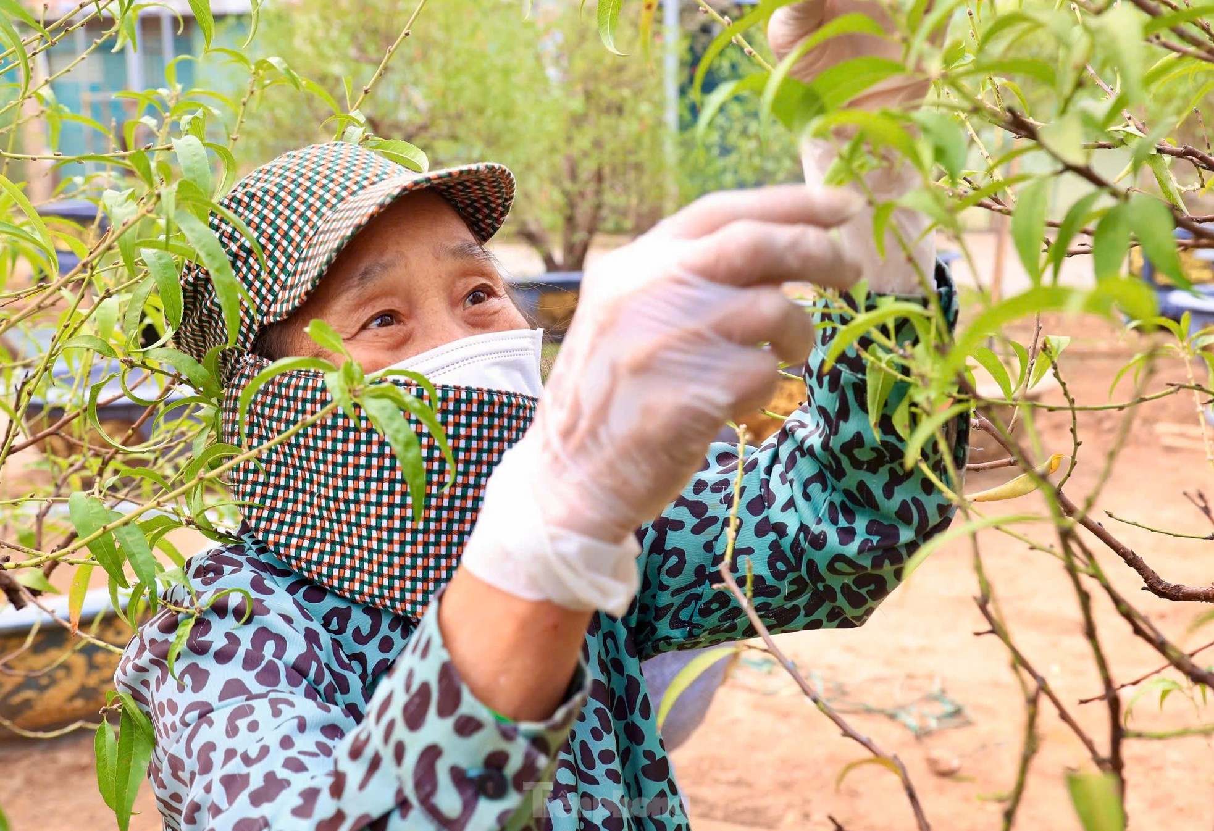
Let me know the length of the transparent plastic glove seen at (652, 386). (Unit: inches) Leave out the unit.

8.8

How do the checkered bucket hat seen at (345, 455) and the transparent plastic glove seen at (652, 386) compare, which is closer to the camera?

transparent plastic glove

For this image, determine the depth of the white face mask. (Unit: inches) Leave out the unit.

41.6

